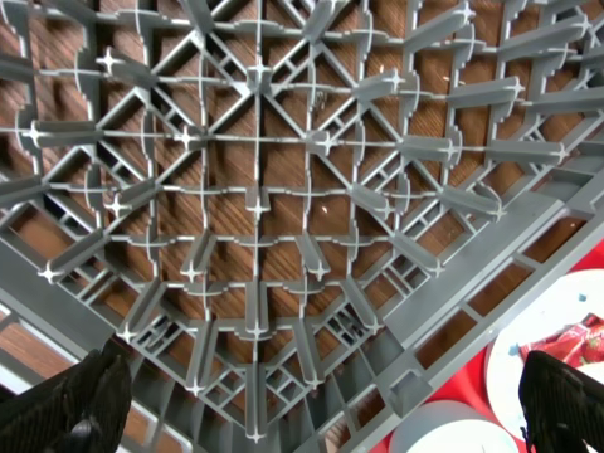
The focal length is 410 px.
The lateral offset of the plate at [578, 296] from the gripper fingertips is 22.8 centimetres right.
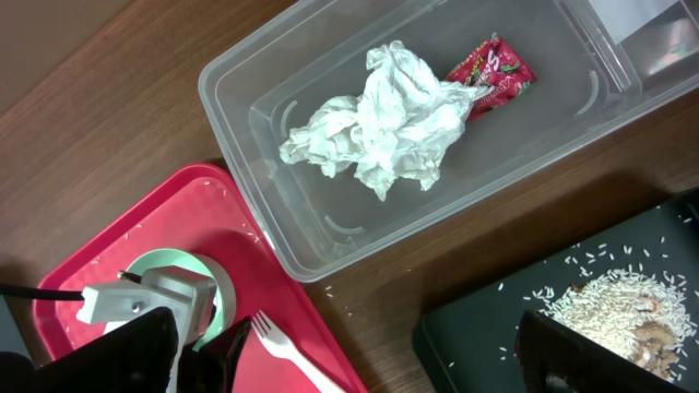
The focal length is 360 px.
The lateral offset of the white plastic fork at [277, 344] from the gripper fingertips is 7.0 centimetres left.
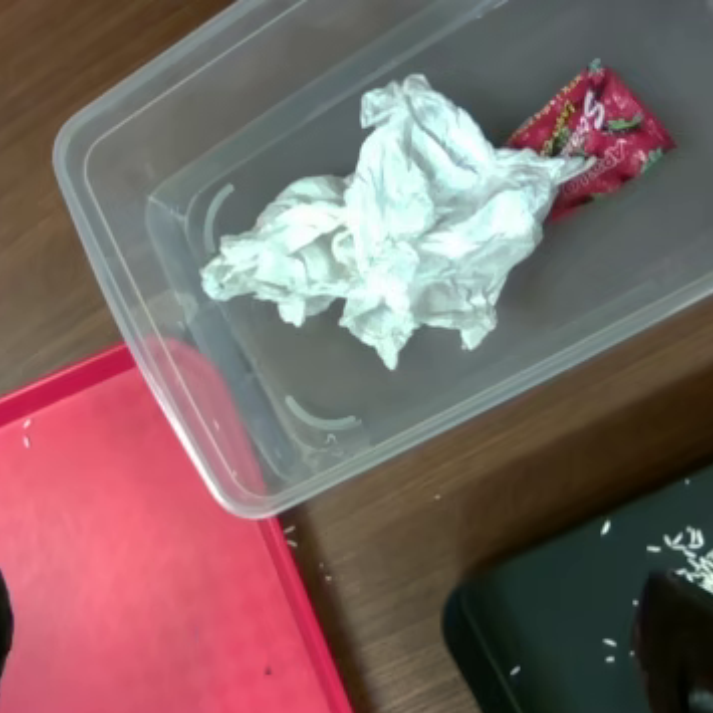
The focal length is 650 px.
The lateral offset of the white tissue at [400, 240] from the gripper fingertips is 3.5 centimetres right.
